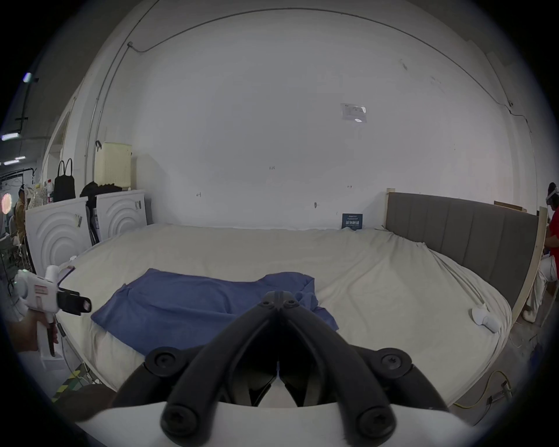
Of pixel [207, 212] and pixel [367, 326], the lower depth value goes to pixel [367, 326].
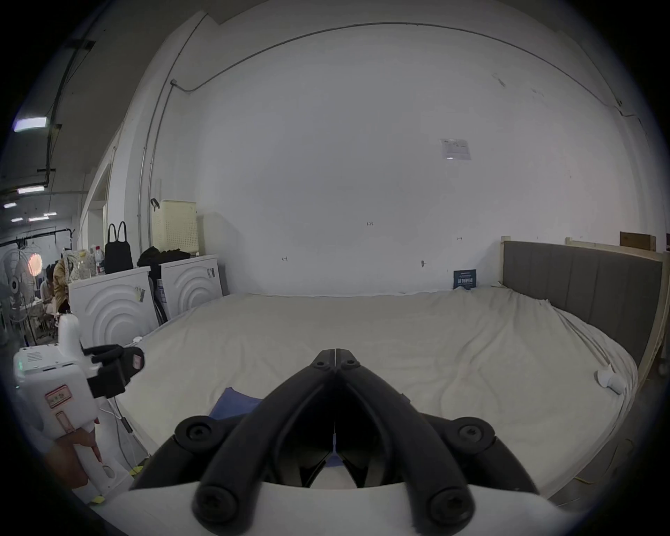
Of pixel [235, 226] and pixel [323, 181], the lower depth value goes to pixel [323, 181].
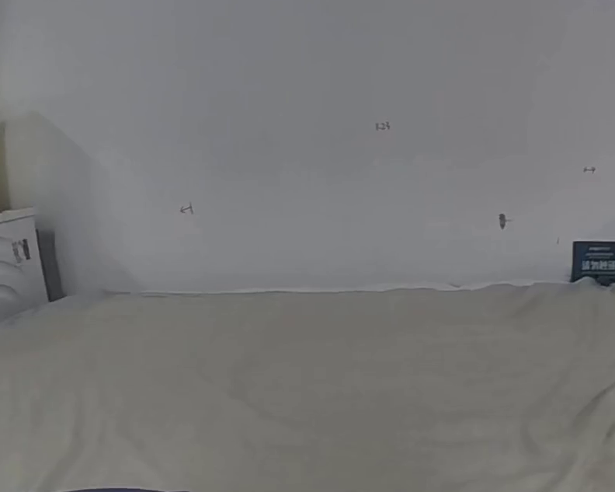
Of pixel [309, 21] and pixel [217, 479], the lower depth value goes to pixel [217, 479].
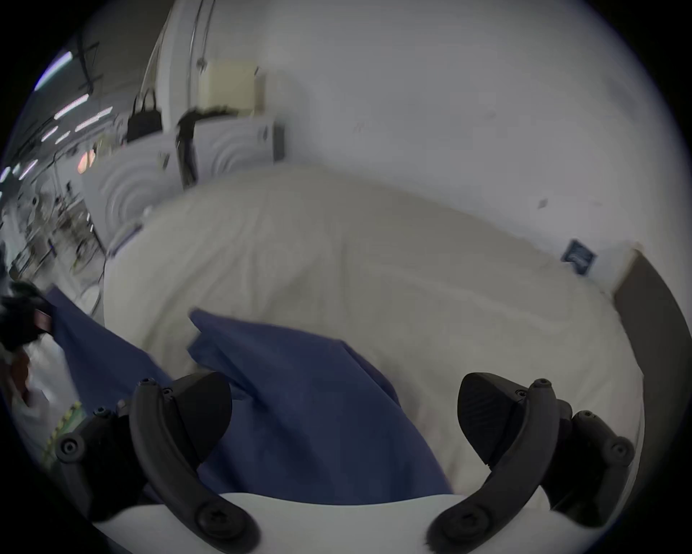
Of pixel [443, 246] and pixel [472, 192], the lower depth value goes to pixel [443, 246].
